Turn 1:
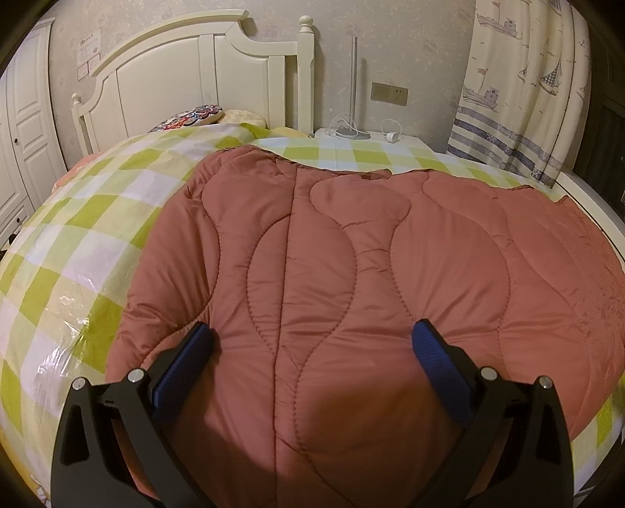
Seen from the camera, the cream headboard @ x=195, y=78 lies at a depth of 809 mm.
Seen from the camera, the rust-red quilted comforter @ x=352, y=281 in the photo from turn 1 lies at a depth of 114 mm.
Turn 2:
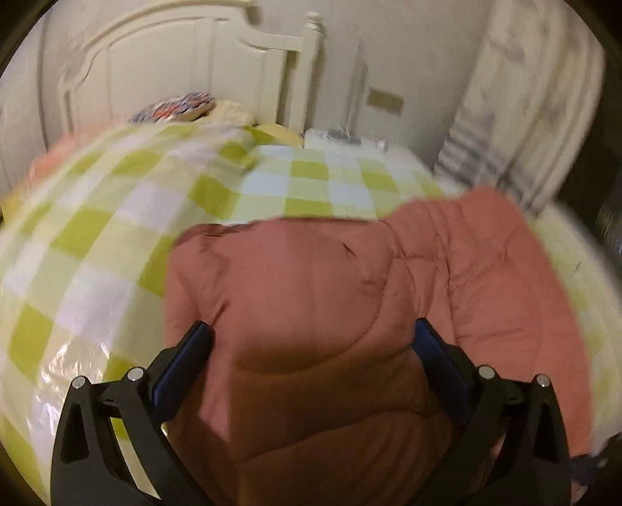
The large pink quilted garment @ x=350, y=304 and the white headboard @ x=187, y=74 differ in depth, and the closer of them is the large pink quilted garment.
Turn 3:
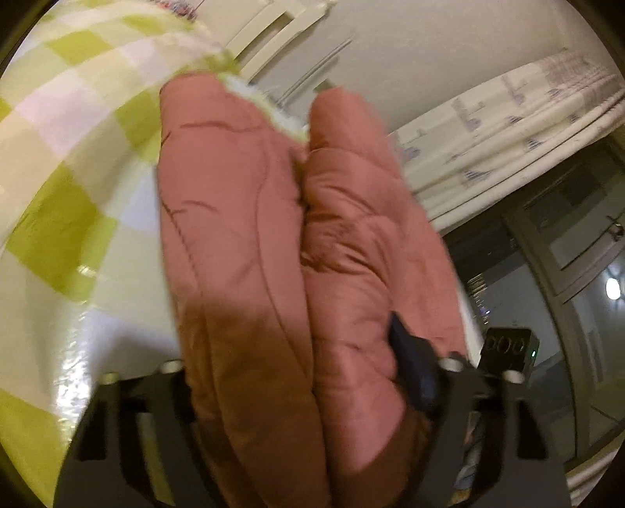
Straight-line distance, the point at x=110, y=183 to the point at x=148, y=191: 30 mm.
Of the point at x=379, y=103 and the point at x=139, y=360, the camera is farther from the point at x=379, y=103.
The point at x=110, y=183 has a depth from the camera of 107 mm.
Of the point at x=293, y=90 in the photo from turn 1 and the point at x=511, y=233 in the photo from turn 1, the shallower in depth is the point at x=511, y=233 in the photo from turn 1.
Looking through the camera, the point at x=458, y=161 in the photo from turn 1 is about 392 mm away.
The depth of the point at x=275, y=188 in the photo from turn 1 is 158 mm.
